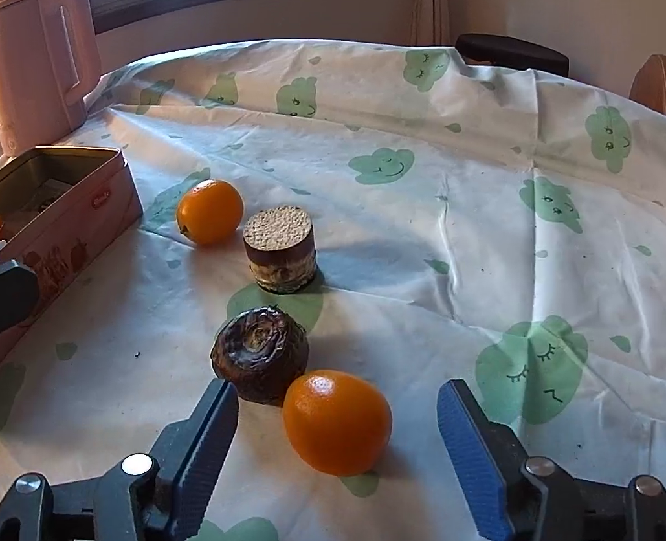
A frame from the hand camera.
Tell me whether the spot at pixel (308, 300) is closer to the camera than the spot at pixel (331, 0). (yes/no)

Yes.

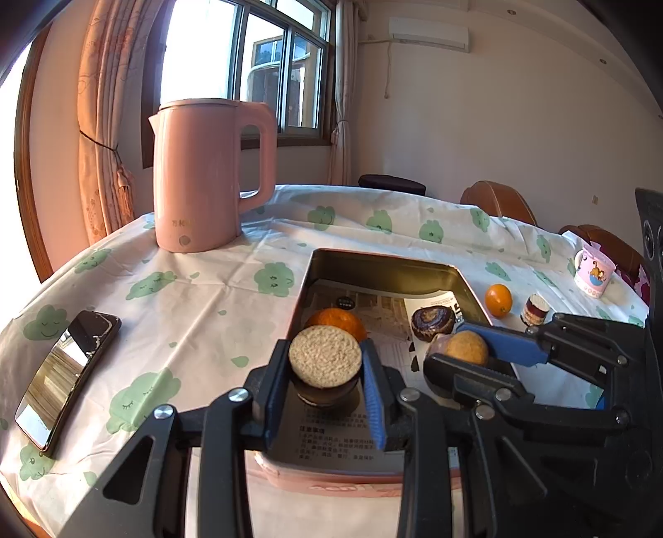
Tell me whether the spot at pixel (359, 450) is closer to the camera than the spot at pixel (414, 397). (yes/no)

No.

